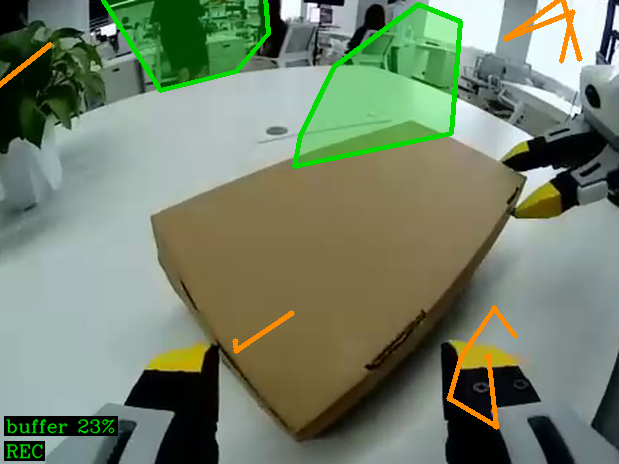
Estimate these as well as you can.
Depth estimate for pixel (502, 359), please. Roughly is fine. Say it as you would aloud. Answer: Seventy-three millimetres.
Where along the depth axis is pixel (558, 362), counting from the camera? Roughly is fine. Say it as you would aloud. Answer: One hundred sixty-nine millimetres.
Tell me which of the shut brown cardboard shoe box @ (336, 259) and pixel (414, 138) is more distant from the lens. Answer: Pixel (414, 138).
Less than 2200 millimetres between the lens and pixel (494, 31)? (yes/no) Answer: No.
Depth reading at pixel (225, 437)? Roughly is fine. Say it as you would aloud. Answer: One hundred forty-nine millimetres.
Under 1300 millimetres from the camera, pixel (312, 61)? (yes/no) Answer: No.
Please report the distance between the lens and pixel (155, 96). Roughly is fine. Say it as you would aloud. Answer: Seven hundred twenty-one millimetres.
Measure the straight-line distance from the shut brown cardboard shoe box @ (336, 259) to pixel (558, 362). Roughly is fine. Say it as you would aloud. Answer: Two hundred forty-six millimetres.
